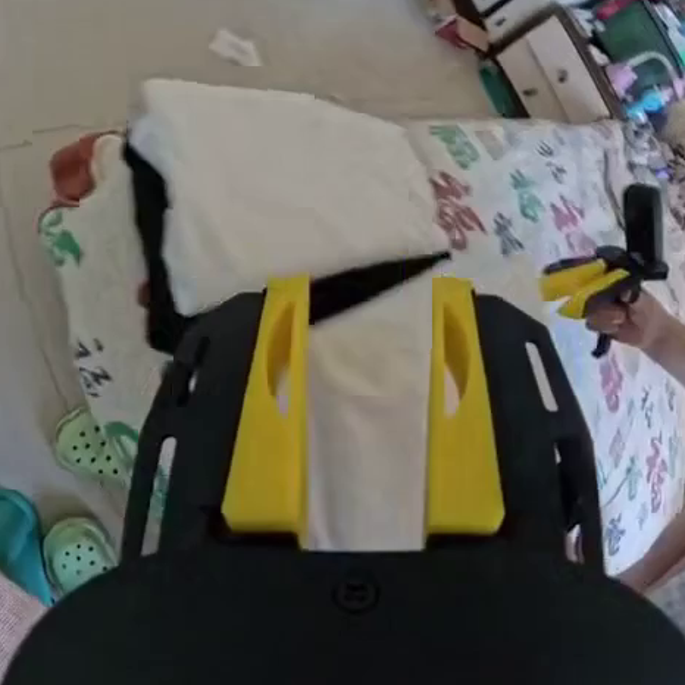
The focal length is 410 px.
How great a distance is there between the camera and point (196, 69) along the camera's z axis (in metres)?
0.74

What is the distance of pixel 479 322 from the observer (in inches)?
3.88

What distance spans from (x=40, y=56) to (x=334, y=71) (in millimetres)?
748

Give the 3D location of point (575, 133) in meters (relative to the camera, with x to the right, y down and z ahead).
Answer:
(0.638, -0.550, 0.903)

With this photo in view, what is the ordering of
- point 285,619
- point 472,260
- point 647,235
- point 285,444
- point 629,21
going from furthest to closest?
point 629,21
point 472,260
point 647,235
point 285,444
point 285,619

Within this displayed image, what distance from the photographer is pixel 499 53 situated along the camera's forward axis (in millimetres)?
1352

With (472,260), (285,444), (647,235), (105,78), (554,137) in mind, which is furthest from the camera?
(554,137)

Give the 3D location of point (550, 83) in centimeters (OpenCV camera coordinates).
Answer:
(82.5, -99.7, 126.7)

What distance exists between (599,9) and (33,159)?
196.1cm

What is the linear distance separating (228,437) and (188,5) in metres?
1.11

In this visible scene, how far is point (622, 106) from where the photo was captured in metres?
1.20

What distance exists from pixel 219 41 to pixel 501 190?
744mm

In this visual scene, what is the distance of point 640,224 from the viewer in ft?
1.18

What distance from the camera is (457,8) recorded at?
1.25 meters

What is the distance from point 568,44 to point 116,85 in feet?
5.08

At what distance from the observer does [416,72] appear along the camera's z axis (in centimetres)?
115.8

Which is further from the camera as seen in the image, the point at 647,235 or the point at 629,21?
the point at 629,21

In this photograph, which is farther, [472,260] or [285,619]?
[472,260]

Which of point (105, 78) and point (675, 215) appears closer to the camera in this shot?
point (105, 78)

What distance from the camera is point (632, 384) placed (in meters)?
0.78

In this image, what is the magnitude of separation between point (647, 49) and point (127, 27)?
1.79 meters

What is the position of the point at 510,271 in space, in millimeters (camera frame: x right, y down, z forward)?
(244, -98, 556)

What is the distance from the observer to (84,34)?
59.6 centimetres
